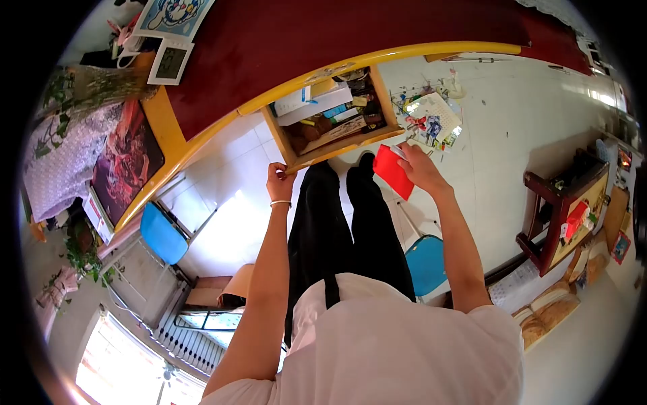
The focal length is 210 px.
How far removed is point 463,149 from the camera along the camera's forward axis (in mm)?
1068

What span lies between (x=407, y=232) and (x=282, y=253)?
3.665 feet

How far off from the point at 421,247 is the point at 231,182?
1225 mm

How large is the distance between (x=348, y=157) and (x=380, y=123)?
617 millimetres

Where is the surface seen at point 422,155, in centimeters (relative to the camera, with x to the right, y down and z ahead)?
(19.1, -12.7, 41.4)

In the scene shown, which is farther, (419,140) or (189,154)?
(419,140)

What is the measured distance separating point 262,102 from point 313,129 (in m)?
0.172

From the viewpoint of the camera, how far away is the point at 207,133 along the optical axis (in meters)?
0.405

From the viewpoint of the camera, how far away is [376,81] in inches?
17.59

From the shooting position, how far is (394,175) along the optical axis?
1.543 ft

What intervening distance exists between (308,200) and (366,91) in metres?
0.427

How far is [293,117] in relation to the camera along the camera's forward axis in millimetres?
499

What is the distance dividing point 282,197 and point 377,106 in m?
0.354

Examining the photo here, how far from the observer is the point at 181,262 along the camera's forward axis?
158.8 cm

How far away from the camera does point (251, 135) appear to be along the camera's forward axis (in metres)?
1.033

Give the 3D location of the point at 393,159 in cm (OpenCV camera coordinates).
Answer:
(13.8, -12.5, 46.1)

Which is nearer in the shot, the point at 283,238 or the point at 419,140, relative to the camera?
the point at 283,238

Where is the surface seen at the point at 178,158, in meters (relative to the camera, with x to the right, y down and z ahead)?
(-0.416, -0.145, 0.422)

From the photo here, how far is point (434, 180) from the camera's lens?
14.99 inches

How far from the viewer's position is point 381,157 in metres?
0.475

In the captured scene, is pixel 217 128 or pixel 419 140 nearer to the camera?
pixel 217 128
